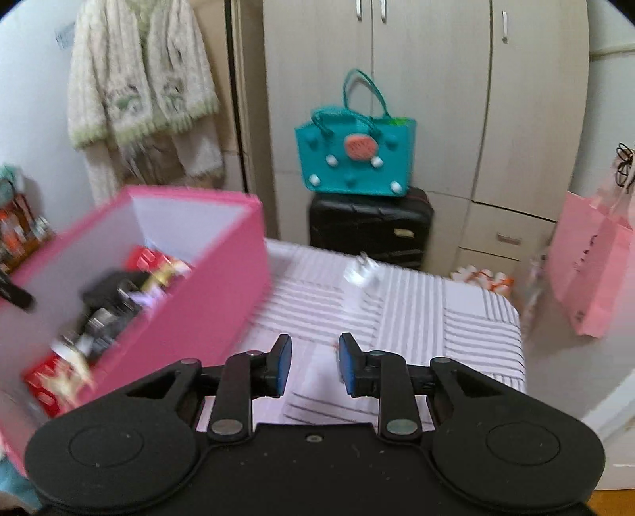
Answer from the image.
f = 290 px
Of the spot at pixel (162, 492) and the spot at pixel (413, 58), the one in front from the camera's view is the spot at pixel (162, 492).
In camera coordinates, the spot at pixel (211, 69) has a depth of 36.3 in.
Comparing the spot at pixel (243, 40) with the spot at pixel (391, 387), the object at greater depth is the spot at pixel (243, 40).
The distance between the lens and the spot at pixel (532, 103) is 23.5 in.
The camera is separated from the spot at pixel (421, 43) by 24.6 in.
